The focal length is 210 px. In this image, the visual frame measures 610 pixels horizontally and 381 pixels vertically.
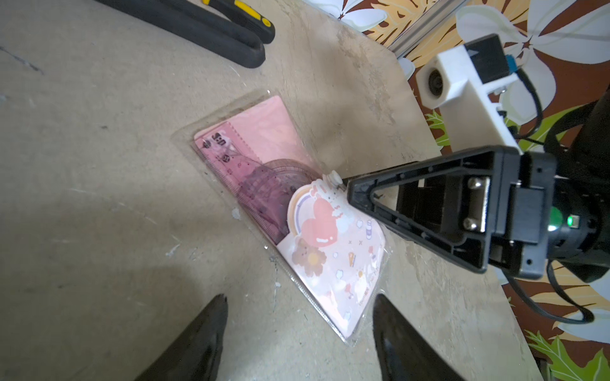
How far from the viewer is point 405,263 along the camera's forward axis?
231 mm

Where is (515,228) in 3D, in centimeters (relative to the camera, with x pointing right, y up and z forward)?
(11.4, -2.1, 11.4)

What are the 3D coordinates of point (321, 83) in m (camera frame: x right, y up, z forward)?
(0.021, 0.112, 0.244)

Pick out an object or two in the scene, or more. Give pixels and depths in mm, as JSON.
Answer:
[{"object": "desk", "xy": [98, 197], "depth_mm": 94}]

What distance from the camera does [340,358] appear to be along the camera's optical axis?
0.143 m

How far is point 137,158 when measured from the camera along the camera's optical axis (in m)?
0.108

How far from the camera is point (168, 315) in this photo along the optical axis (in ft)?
0.313

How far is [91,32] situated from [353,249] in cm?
20.1

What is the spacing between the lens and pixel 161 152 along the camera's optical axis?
0.115 meters

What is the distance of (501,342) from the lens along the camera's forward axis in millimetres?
332

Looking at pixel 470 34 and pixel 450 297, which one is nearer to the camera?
pixel 450 297

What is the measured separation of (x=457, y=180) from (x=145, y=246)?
0.170 metres

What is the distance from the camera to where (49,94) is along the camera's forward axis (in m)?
0.095

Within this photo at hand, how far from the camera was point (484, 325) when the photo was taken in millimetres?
312

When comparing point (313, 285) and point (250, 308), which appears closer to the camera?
point (250, 308)

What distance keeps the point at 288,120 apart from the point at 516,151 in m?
0.151

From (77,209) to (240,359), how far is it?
0.318 ft

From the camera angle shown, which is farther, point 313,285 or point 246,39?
point 246,39
